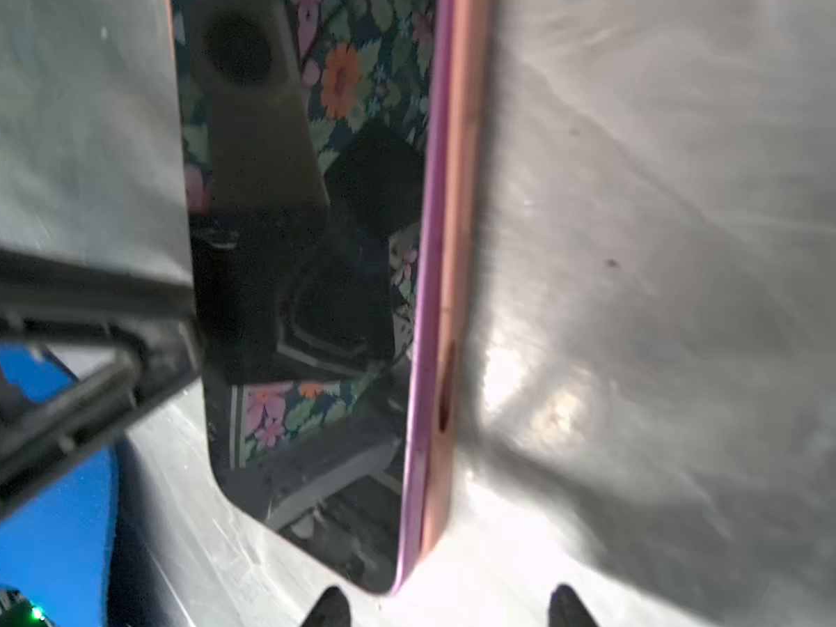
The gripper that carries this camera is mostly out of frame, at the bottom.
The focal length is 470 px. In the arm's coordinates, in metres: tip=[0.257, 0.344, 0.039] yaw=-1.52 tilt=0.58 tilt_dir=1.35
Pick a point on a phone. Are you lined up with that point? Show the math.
Phone: at (326, 35)
Where the gripper would land: (492, 530)
Gap right in the picture ≈ -0.029 m
Gap up in the picture ≈ 0.101 m
Picture right, in the arm's axes = (cos(yaw), sin(yaw)) = (cos(-1.52), sin(-1.52)) = (0.051, -0.999)
Picture up, in the arm's axes = (-sin(yaw), cos(yaw)) = (0.999, 0.051)
Move = gap right × picture right + gap up × picture up = -0.029 × (0.051, -0.999) + 0.101 × (0.999, 0.051) = (0.099, 0.034) m
Target = tip + move = (0.257, 0.344) + (0.099, 0.034) = (0.356, 0.378) m
Length of the move = √(0.099² + 0.034²) = 0.105 m
Lined up (within 0.02 m)? 0.105 ≥ 0.02, so no
